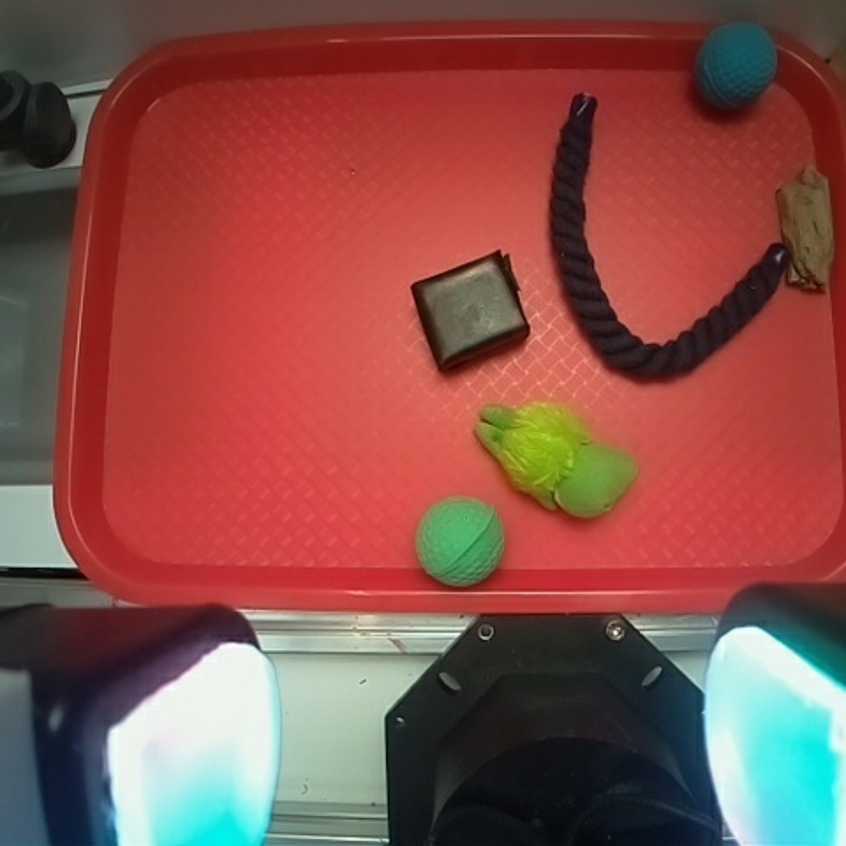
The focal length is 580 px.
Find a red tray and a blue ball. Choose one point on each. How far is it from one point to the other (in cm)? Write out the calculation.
Red tray: at (131, 353), depth ≈ 30.7 cm
Blue ball: at (737, 66), depth ≈ 27.8 cm
Difference across the image ≈ 34.8 cm
Depth difference = 30.7 - 27.8 = 2.9 cm
Total distance = √(difference across the image² + depth difference²) = √(34.8² + 2.9²) = 34.9 cm
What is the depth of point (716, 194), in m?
0.30
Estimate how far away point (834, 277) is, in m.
0.29
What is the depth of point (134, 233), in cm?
31.3
